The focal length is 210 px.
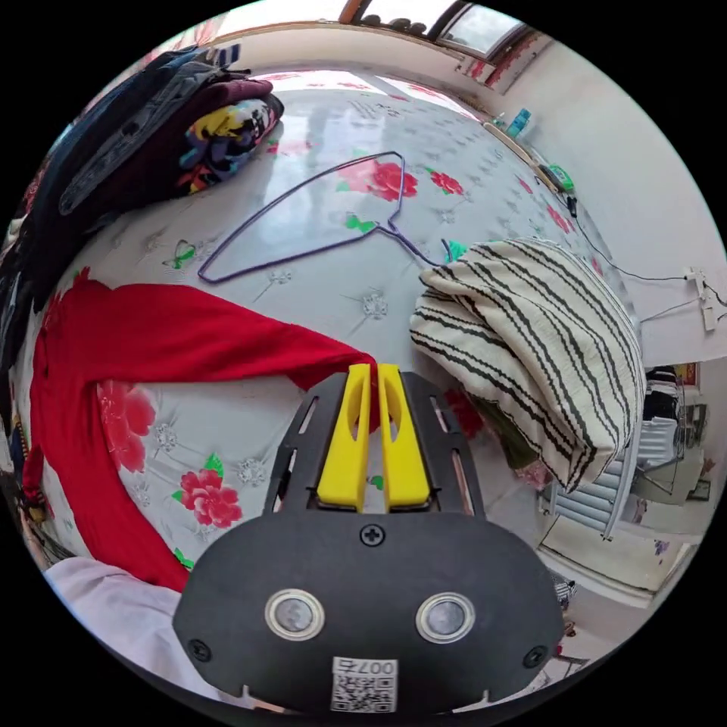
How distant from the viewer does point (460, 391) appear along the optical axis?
249mm

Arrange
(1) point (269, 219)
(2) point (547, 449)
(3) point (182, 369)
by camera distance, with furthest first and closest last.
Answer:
(1) point (269, 219) → (3) point (182, 369) → (2) point (547, 449)

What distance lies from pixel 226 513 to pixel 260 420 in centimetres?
11.9

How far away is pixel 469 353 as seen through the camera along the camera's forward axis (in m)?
0.162

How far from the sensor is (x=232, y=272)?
199 mm

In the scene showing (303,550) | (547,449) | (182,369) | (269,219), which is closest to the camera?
(303,550)

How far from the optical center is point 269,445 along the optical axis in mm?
193

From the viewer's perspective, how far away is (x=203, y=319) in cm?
18.3

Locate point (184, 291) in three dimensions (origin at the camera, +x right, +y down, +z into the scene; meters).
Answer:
(-0.207, -0.089, 0.180)

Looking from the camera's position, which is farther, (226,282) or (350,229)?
(350,229)

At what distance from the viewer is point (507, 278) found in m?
0.159

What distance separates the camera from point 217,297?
0.190m

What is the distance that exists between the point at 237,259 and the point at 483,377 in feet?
0.922

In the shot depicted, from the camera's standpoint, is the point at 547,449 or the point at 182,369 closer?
the point at 547,449

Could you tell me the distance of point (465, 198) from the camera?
0.309 m

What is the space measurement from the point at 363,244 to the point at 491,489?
0.381m

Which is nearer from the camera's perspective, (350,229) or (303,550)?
(303,550)

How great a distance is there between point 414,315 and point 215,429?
23.8 centimetres

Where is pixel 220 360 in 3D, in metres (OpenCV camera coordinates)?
(-0.144, -0.009, 0.183)

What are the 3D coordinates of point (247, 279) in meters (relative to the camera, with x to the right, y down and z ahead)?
(-0.131, -0.100, 0.202)

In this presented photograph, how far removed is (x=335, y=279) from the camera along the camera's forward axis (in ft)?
0.741

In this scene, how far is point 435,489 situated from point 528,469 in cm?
29.9

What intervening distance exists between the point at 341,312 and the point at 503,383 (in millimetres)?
170
